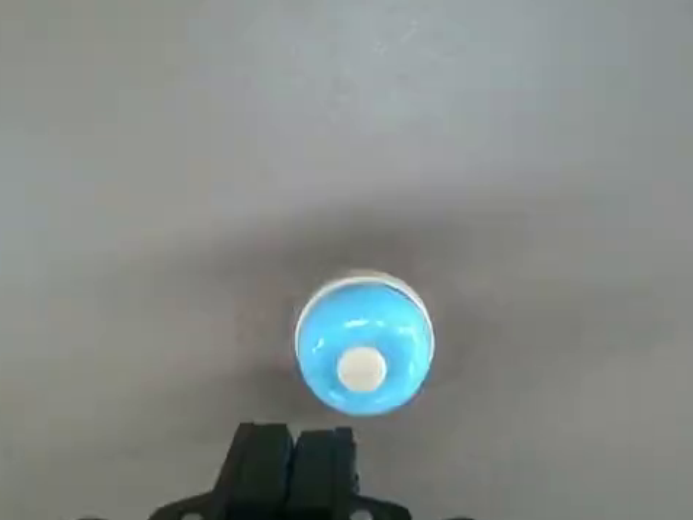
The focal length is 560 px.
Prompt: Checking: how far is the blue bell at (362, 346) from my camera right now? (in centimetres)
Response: 22.8 centimetres

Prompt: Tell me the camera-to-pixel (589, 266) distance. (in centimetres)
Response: 25.3 centimetres

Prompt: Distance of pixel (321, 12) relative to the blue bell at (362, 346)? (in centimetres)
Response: 13.9 centimetres

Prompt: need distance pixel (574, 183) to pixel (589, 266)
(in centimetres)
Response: 3.8 centimetres

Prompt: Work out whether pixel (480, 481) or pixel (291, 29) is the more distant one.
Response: pixel (480, 481)

